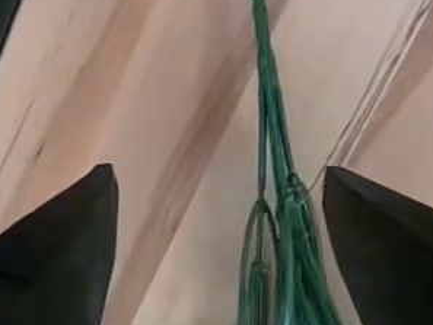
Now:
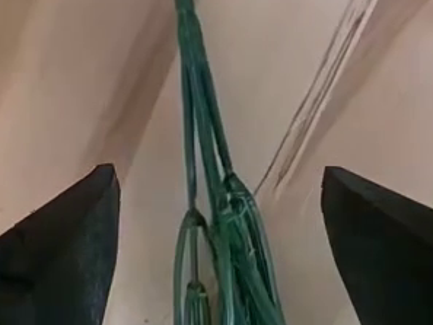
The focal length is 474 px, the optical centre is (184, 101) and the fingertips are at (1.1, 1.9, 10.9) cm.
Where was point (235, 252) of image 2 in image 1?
[295, 233]
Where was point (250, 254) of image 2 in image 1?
[304, 236]
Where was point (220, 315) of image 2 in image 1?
[278, 288]
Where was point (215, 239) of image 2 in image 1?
[278, 223]
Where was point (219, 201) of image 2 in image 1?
[284, 193]
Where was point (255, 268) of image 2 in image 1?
[309, 248]
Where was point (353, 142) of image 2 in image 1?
[389, 155]
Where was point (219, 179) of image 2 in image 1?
[284, 176]
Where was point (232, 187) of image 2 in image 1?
[293, 183]
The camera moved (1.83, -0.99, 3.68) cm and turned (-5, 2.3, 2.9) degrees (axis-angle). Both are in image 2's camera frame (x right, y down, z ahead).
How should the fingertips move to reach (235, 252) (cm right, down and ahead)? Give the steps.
Match in image 1: (295, 233)
Lens distortion: small
Corrected for the turn = (295, 233) rotated by (5, -2.3, -2.9) degrees = (278, 183)
Disparity in y = 183 - 252 = -69 px
Pixels from centre = 183 - 101 = 82 px
Depth = (focal length * move down - pixels from centre * move ahead) / disparity = (474 * (-0.99) - 82 * 3.68) / (-69) = (-469.26 - 301.76) / (-69) = -771.02 / (-69) = 11.2 cm
Right of the camera = (x - centre x) * depth / focal length = (235 - 184) * 11.2 / 474 = 1.2 cm
Down from the camera = (y - centre y) * depth / focal length = (252 - 101) * 11.2 / 474 = 3.6 cm
Offset = (right, down, depth) - fingertips = (1.2, 3.6, 11.2) - (1.1, 1.9, 10.9) = (0.1, 1.7, 0.3) cm
Between the fingers? maybe
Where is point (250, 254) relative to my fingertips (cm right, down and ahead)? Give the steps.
Match in image 1: (304, 236)
Lens distortion: small
Corrected for the turn = (304, 236) rotated by (5, -2.3, -2.9) degrees = (287, 186)
Disparity in y = 186 - 254 = -68 px
Pixels from centre = 186 - 101 = 85 px
Depth = (focal length * move down - pixels from centre * move ahead) / disparity = (474 * (-0.99) - 85 * 3.68) / (-68) = (-469.26 - 312.8) / (-68) = -782.06 / (-68) = 11.5 cm
Right of the camera = (x - centre x) * depth / focal length = (250 - 184) * 11.5 / 474 = 1.6 cm
Down from the camera = (y - centre y) * depth / focal length = (254 - 101) * 11.5 / 474 = 3.7 cm
Offset = (right, down, depth) - fingertips = (1.6, 3.7, 11.5) - (1.1, 1.9, 10.9) = (0.5, 1.8, 0.6) cm
Between the fingers? no
